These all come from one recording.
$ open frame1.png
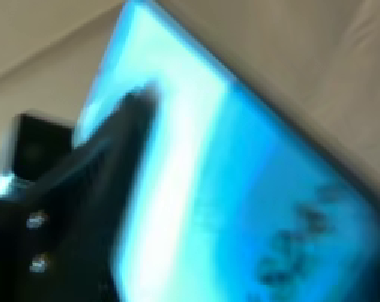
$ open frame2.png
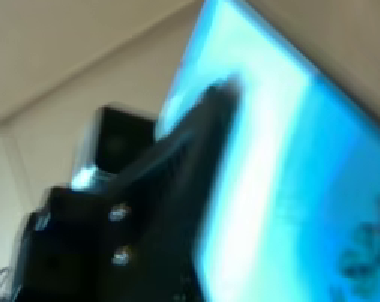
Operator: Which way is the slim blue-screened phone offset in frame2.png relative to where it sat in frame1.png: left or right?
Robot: right
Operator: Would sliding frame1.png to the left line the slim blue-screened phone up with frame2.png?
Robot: no
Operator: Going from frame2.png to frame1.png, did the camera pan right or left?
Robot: right
